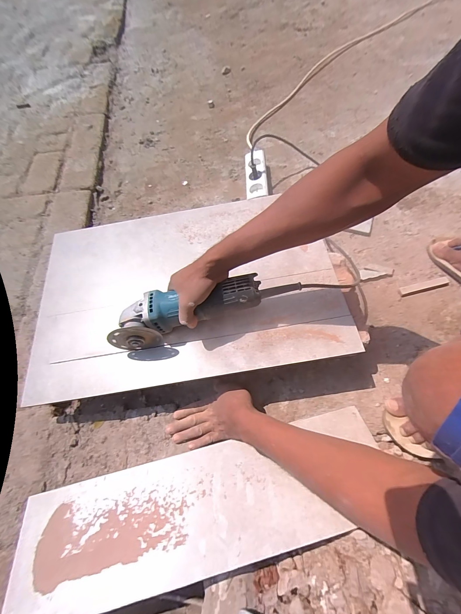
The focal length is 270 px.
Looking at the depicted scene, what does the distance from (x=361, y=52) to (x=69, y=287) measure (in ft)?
4.661

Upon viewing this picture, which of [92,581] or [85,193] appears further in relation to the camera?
[85,193]

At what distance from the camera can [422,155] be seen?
9.54 inches

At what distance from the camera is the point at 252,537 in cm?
39.7

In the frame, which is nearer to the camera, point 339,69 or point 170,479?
point 170,479

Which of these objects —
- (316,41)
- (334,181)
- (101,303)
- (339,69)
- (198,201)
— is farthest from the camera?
(316,41)

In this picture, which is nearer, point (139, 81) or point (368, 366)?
point (368, 366)

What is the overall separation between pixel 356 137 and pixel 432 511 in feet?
3.273

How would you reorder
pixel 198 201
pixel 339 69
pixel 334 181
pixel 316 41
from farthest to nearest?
pixel 316 41 > pixel 339 69 > pixel 198 201 > pixel 334 181

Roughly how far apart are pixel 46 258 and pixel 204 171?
0.538 m

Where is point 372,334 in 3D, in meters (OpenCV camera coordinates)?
(0.305, 0.060, 0.580)

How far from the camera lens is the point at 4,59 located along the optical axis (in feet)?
4.318

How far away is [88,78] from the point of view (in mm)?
1191

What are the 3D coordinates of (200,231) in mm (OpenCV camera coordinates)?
(-68, -168, 602)

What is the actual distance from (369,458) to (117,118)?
4.381ft

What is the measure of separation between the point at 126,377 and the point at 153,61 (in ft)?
5.191

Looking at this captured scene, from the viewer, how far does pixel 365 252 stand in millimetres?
668

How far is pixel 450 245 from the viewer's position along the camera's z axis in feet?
2.042

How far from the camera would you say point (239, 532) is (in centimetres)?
40.1

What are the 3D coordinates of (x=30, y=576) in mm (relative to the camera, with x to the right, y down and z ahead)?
(-291, 392, 391)

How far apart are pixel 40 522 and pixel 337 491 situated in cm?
47.1

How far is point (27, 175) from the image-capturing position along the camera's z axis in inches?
34.66

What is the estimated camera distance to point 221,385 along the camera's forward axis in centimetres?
55.6
